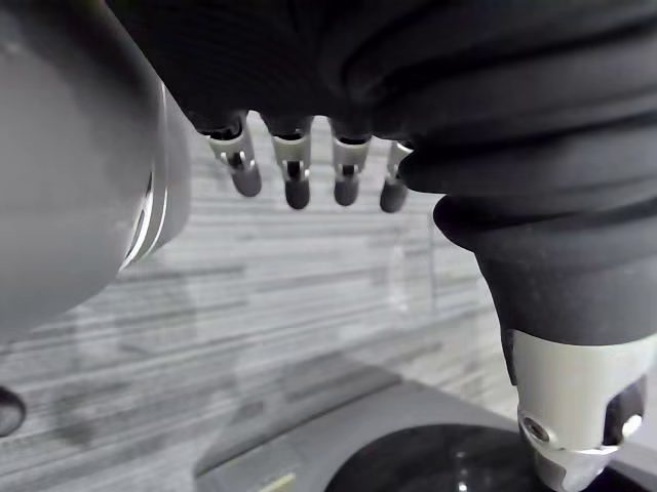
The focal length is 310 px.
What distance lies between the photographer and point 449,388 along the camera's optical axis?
0.944 m

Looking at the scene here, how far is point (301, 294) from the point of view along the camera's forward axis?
2.293 ft

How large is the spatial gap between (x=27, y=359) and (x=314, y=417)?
1.748 feet

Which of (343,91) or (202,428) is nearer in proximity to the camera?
(343,91)

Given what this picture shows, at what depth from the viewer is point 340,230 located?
755mm

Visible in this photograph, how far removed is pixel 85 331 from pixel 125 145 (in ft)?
1.661

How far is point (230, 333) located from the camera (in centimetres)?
61.8

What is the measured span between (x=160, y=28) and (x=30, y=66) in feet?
0.279

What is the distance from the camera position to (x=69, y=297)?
14.2 cm

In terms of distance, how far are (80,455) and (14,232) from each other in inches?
23.22

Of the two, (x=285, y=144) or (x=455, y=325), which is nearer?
(x=285, y=144)

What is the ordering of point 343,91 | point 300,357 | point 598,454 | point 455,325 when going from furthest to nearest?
point 455,325 > point 300,357 > point 598,454 > point 343,91

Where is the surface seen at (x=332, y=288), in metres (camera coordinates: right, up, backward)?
(-0.011, -0.079, -0.740)

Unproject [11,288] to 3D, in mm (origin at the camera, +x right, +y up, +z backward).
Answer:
(-121, -12, -113)

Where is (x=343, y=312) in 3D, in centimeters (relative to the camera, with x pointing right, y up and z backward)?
(1.6, -13.9, -75.4)

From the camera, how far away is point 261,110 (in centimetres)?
8.9

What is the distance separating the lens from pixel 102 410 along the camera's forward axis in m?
0.507

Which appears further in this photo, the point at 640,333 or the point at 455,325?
the point at 455,325

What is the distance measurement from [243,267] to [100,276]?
1.607 ft

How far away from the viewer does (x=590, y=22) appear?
1.90 inches

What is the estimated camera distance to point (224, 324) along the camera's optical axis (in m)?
0.613

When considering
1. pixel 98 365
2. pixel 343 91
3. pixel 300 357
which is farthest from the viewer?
pixel 300 357

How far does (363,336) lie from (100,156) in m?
0.720
